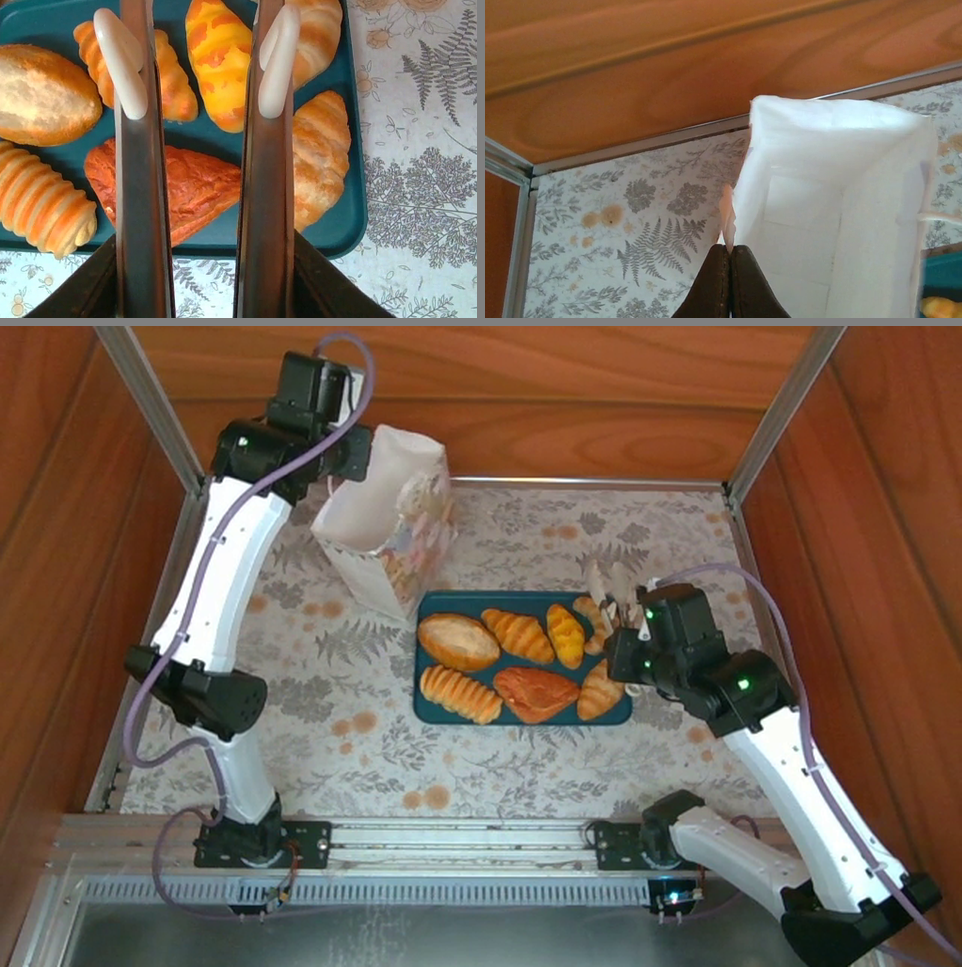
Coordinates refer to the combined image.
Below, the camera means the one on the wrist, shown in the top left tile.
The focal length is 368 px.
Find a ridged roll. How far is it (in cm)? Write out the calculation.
Location: (28, 198)
Edge pixels: (7, 229), (51, 170)
Apparent span = sqrt((51 - 7)**2 + (229 - 170)**2) = 74 px
Real span ~ 6.3 cm
Distance from the camera = focal length * real span / apparent span = 368 * 6.3 / 74 = 31.3 cm
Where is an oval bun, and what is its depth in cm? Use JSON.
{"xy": [33, 94], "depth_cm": 32.1}
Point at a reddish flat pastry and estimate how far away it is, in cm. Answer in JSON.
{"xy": [200, 181], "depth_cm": 28.6}
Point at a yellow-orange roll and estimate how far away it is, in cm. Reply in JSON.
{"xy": [218, 60], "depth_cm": 30.0}
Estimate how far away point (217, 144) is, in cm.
32.6
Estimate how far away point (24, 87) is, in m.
0.32
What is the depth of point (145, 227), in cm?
7.5
